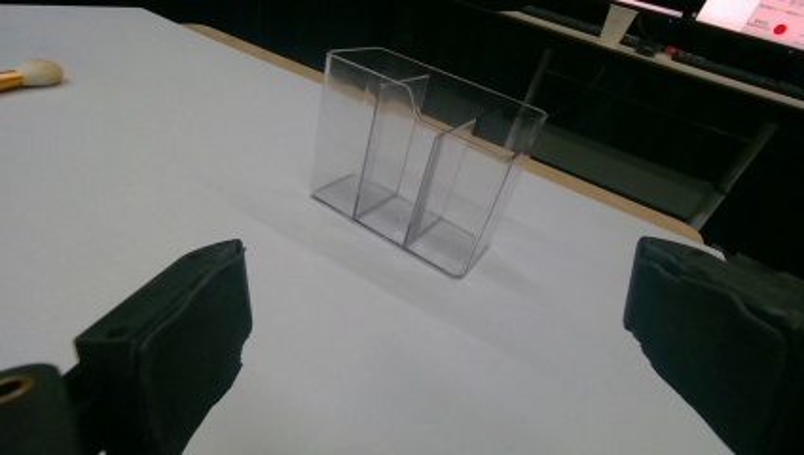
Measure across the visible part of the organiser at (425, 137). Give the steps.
Real size ≈ 11.5 cm
Edge pixels: (373, 230), (443, 72)
Size in pixels = √((443 - 373)² + (230 - 72)²) = 173 px
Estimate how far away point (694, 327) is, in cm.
7.1
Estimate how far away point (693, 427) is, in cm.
21.3
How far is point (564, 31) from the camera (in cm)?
116.7
